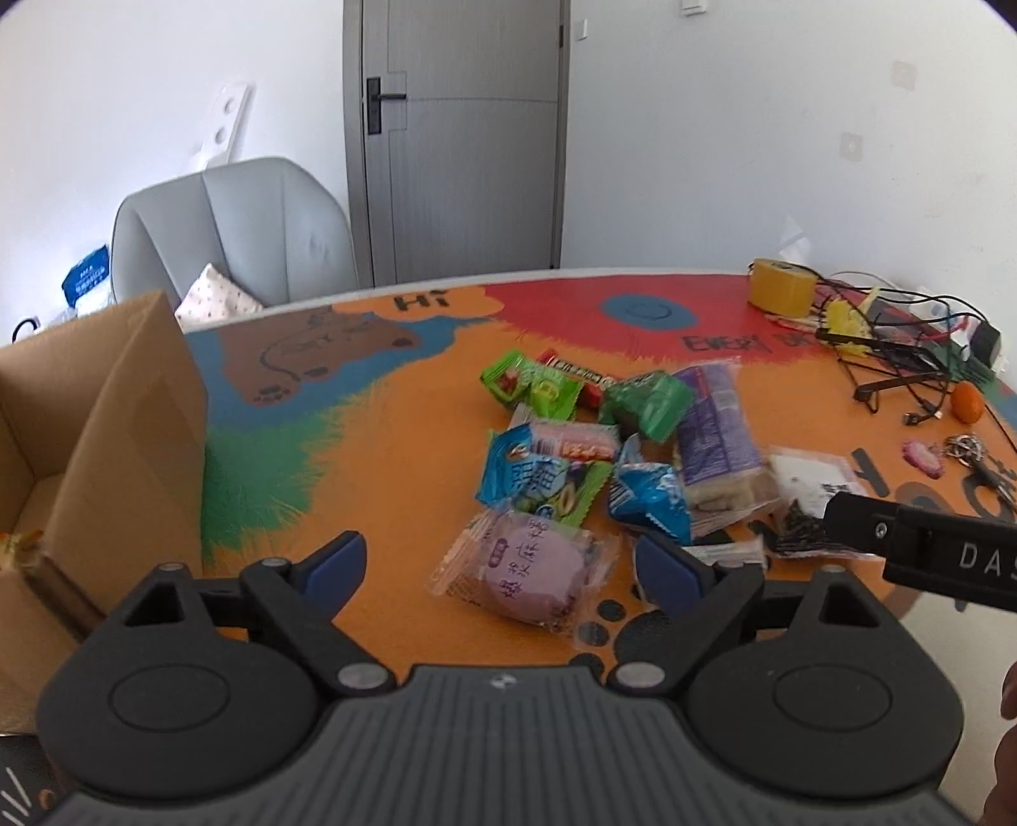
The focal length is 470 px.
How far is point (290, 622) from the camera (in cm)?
7.0
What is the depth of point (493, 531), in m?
0.18
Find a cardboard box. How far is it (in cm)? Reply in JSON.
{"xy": [103, 403], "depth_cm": 11.6}
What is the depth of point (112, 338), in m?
0.20
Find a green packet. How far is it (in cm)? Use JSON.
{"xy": [513, 380], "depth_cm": 27.3}
